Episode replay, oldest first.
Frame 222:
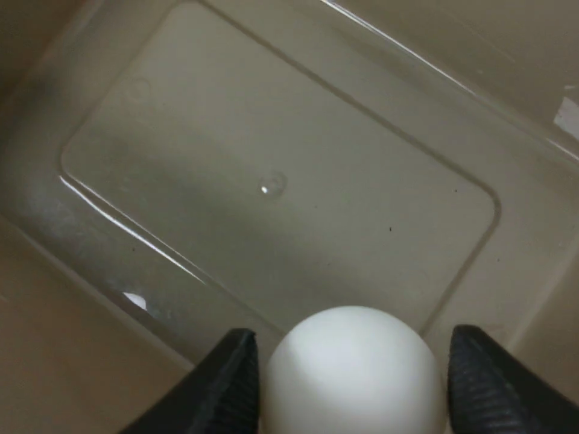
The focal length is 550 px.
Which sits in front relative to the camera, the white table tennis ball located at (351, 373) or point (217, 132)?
The white table tennis ball located at (351, 373)
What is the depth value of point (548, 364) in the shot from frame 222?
0.196 m
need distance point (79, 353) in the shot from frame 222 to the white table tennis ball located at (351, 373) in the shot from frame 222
0.130 m
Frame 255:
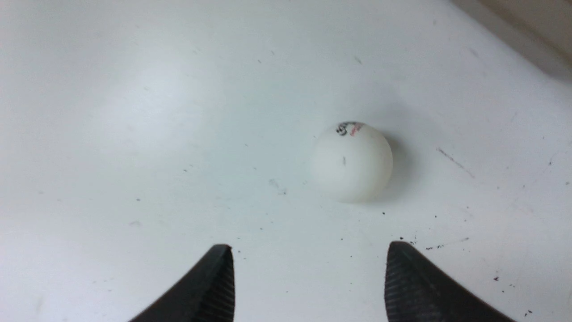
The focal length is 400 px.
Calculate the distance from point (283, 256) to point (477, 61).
0.138 m
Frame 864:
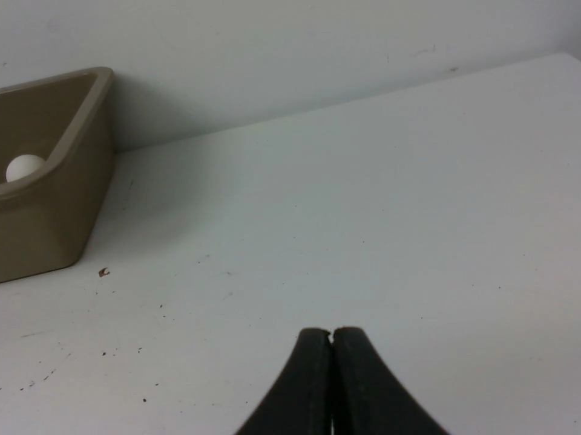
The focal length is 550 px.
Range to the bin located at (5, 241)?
0.401 m
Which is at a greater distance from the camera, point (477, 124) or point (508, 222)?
Point (477, 124)
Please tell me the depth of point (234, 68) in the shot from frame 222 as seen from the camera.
0.250 m
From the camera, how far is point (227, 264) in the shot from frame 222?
0.234 m
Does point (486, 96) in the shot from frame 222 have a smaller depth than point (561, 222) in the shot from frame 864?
Yep
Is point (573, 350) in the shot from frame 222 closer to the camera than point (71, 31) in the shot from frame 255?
Yep
